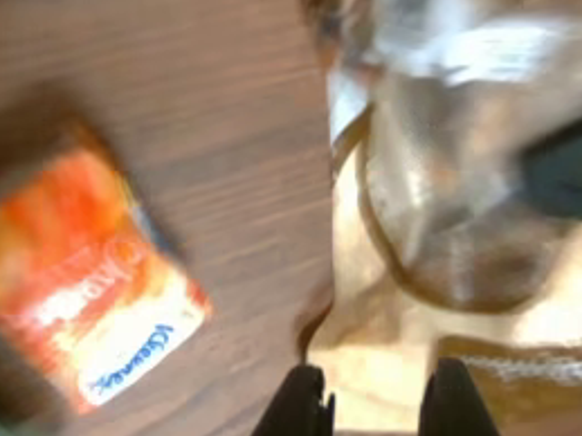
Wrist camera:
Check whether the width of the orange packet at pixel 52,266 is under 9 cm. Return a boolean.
true
